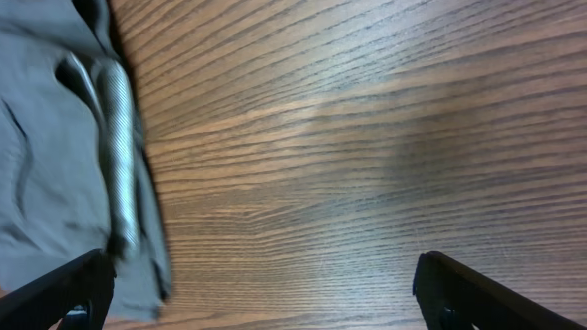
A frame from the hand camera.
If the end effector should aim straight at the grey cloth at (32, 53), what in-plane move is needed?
Adjust 18.5 centimetres to the left and 3.4 centimetres up.
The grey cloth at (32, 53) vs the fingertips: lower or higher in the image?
The grey cloth at (32, 53) is higher in the image.
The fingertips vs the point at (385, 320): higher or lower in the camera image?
The fingertips are higher in the camera image.
